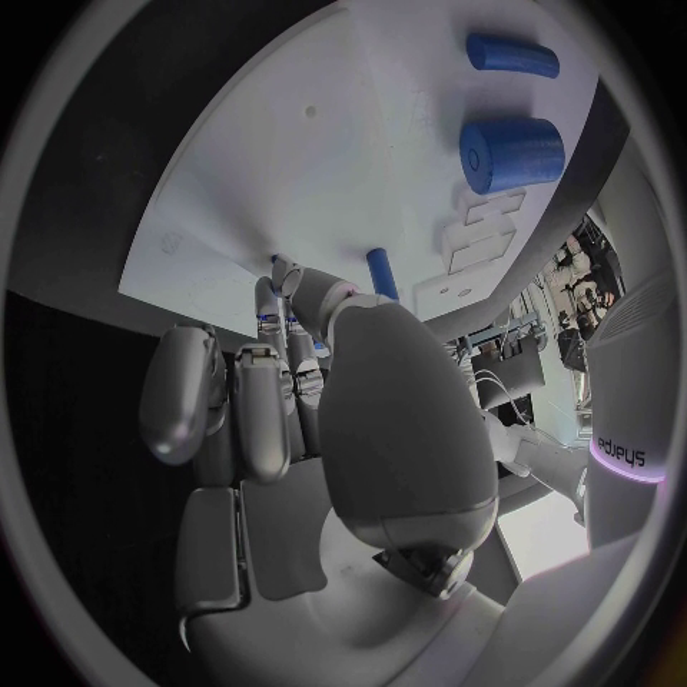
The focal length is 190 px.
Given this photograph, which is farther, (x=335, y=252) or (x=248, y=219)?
(x=335, y=252)

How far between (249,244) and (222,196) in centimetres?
3.4

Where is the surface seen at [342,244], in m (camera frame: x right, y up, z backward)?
(0.004, 0.059, -0.136)

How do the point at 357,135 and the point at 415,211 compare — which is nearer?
the point at 357,135

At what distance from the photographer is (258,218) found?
0.322 feet

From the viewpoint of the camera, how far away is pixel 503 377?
1.130 metres

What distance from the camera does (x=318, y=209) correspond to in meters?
0.106

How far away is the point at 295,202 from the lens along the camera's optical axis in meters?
0.098

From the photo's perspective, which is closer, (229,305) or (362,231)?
(362,231)

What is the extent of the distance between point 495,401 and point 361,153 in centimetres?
160.3

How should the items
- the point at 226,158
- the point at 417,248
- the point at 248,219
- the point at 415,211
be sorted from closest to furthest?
the point at 226,158
the point at 248,219
the point at 415,211
the point at 417,248

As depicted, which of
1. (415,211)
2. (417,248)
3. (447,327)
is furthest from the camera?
(447,327)

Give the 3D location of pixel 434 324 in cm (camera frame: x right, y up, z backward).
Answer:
(22.3, 3.4, -41.1)

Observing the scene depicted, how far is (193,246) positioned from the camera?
0.106 meters

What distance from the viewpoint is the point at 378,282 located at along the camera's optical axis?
0.442 ft

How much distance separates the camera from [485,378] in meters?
1.139

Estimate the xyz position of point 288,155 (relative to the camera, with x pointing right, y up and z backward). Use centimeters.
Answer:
(-2.4, 7.2, -7.4)

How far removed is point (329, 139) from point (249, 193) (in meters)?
0.046

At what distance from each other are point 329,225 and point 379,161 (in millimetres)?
47

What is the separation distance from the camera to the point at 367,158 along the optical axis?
83mm

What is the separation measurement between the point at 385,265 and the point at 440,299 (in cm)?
17.1

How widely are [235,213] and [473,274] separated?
0.834ft

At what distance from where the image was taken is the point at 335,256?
14.6cm
